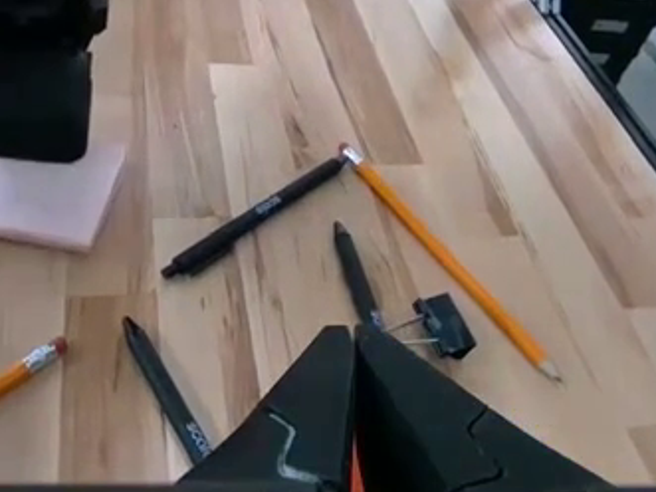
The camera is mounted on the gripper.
What lateral offset separates the orange pencil at (x=466, y=280) from the gripper's fingertips?
(1) right: 7.9cm (2) left: 7.9cm
Answer: 1
how far do the fingers have to go forward to get to the orange pencil at (x=466, y=280)
(1) 44.7cm (2) 23.6cm
Answer: 2
